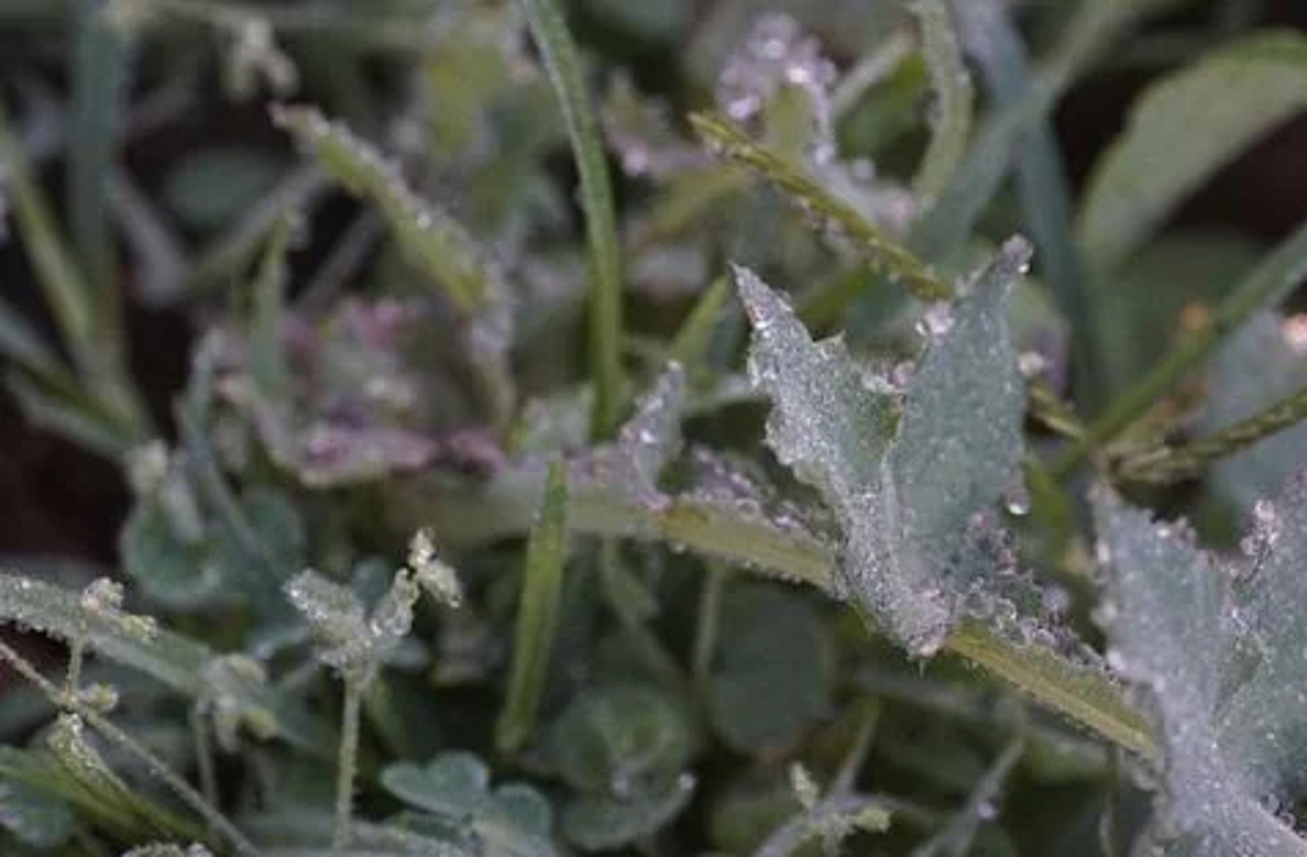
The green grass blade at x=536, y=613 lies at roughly 0.318 m from the camera.
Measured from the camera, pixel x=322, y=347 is 0.373 m away.
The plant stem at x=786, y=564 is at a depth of 0.296 m.
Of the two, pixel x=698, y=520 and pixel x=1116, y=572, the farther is pixel x=698, y=520.
